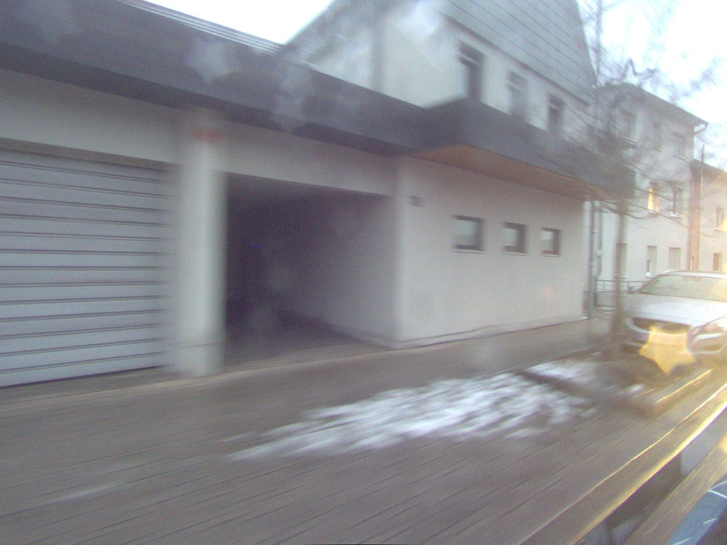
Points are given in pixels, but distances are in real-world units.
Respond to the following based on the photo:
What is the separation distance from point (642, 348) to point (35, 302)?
7.46 meters

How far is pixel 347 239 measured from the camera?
8600 mm

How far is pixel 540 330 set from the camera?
9.69m

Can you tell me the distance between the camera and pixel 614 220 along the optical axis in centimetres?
1775

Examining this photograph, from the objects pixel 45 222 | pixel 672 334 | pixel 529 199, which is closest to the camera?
pixel 45 222

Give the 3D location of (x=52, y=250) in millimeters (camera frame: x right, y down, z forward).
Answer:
(-3287, -226, 4745)

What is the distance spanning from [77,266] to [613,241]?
18.3 meters

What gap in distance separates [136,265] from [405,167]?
13.8 feet

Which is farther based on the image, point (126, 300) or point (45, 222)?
point (126, 300)

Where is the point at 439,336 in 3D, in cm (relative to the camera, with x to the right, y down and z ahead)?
(131, 107, 786)

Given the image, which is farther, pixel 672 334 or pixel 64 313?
pixel 672 334

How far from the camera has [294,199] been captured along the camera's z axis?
1026 cm

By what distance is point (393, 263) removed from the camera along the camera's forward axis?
24.4 ft

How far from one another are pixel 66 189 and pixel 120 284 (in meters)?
1.12

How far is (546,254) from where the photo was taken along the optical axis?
418 inches

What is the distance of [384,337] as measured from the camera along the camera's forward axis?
7522 mm

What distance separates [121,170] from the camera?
16.8 ft

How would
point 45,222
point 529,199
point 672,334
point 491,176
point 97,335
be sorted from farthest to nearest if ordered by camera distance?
point 529,199
point 491,176
point 672,334
point 97,335
point 45,222

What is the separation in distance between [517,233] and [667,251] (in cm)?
1471

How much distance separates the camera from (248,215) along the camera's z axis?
12845mm

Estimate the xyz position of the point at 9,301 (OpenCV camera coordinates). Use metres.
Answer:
(-3.56, 0.28, 4.51)

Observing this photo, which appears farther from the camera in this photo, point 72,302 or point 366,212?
point 366,212

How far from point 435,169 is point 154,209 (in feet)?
14.9
